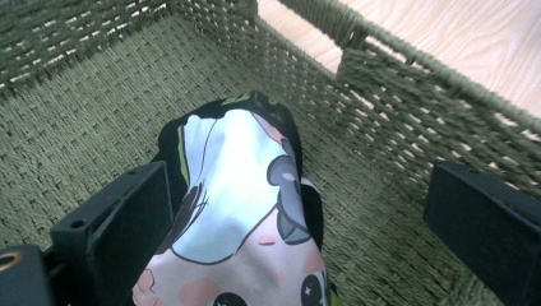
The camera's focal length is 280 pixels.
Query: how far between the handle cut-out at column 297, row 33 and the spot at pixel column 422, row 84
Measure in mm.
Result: Around 201mm, point to point.
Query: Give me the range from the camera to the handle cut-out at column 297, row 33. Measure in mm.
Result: Roughly 308mm.
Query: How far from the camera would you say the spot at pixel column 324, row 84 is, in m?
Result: Its depth is about 0.198m.
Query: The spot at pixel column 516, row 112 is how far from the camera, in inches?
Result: The depth is 4.6in.
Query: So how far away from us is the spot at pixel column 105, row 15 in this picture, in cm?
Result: About 26.9cm.
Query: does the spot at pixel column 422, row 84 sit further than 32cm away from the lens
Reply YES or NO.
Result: NO
